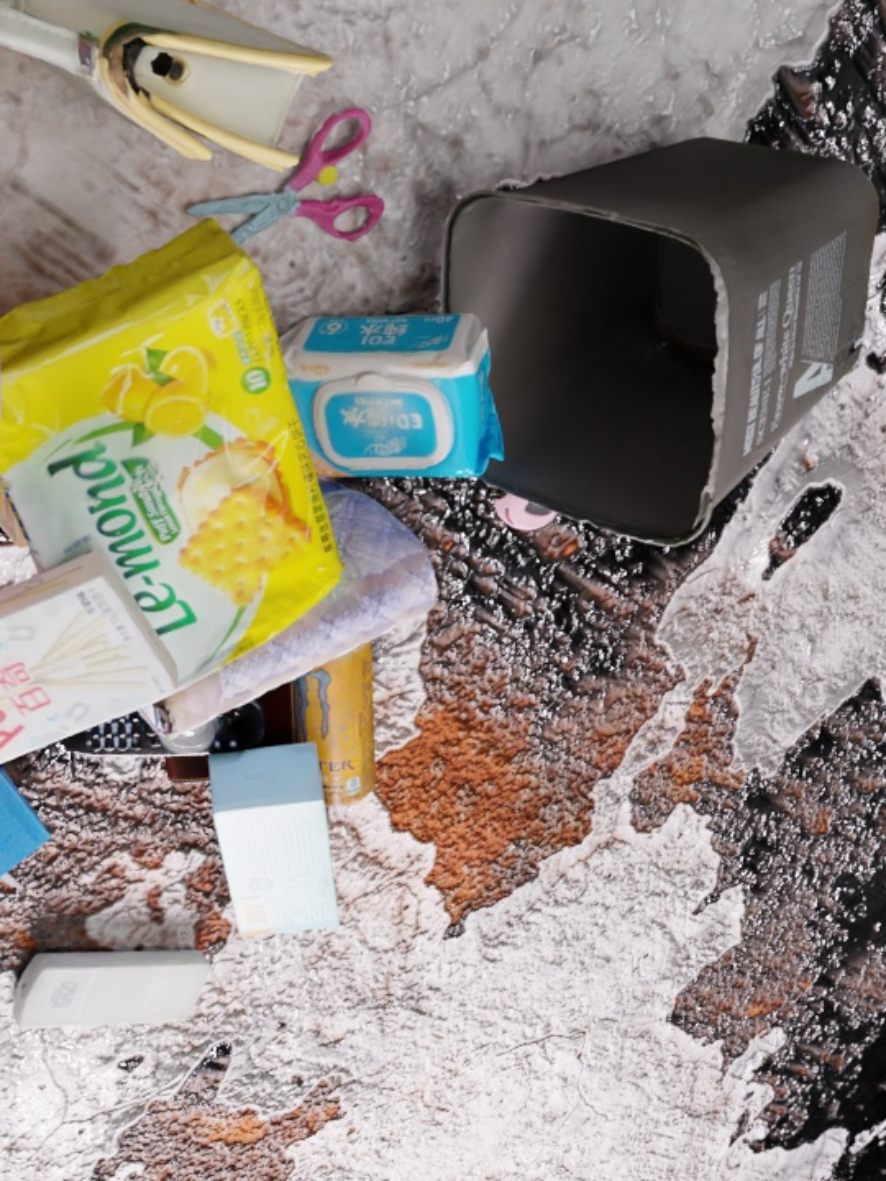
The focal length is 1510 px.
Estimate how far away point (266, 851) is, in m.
1.028
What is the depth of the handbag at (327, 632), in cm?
92.8
